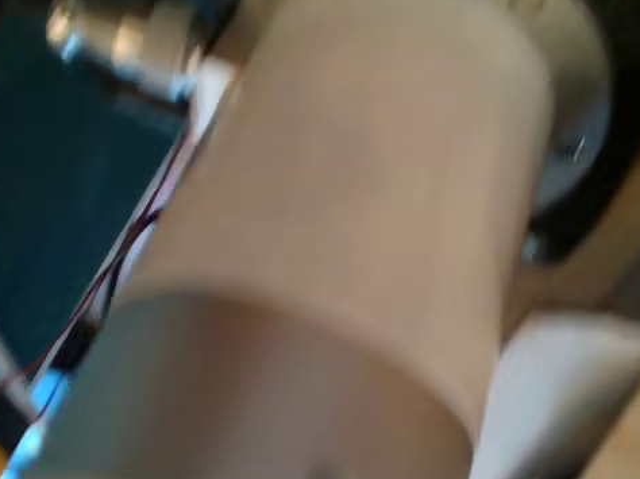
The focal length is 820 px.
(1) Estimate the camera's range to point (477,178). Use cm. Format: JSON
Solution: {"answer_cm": 19.0}
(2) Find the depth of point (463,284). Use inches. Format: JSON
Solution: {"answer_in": 7.0}
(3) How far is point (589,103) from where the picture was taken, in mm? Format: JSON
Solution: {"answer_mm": 230}
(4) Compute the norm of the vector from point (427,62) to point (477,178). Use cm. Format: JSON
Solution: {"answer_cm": 3.1}
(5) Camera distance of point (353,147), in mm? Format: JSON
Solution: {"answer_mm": 181}
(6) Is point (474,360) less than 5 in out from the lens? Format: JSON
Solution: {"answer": false}
